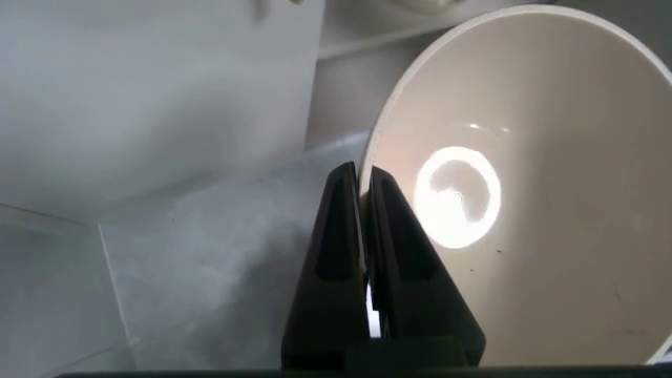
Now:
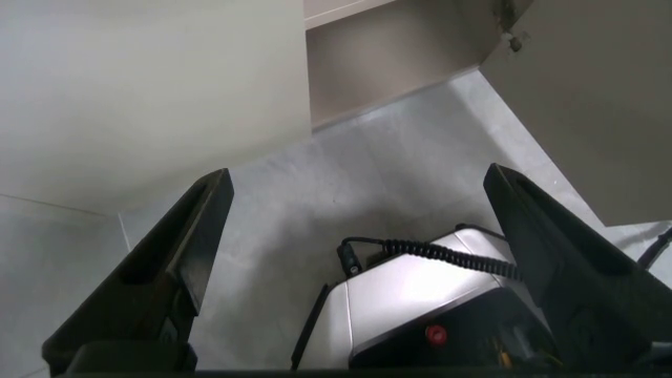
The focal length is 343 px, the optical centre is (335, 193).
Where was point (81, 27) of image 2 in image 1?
[116, 50]
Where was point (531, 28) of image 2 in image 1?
hidden
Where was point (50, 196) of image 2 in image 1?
[39, 205]
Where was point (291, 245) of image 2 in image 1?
[276, 260]
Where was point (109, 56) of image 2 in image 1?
[134, 76]
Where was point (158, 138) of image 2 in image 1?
[159, 151]
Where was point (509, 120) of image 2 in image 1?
hidden
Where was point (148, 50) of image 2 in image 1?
[171, 73]
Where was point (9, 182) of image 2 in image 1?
[3, 190]
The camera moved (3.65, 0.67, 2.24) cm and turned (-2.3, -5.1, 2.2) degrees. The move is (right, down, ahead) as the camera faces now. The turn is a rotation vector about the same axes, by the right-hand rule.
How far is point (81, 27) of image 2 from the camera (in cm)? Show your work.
Same point in image 1: (116, 50)
Lens distortion: small
With the camera's turn undone = (116, 50) rotated by (2.3, 5.1, -2.2) degrees = (148, 49)
Disparity in x = 148 - 81 = 67 px
Pixels from centre = 148 - 335 = -187 px
Depth = (focal length * move right - pixels from centre * move ahead) / disparity = (343 * 3.65 - (-187) * 2.24) / 67 = (1251.95 - (-418.88)) / 67 = 1670.83 / 67 = 24.9 cm
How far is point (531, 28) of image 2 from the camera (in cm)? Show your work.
Same point in image 1: hidden, so can't triangulate
Depth by eye ≈ 56.9 cm
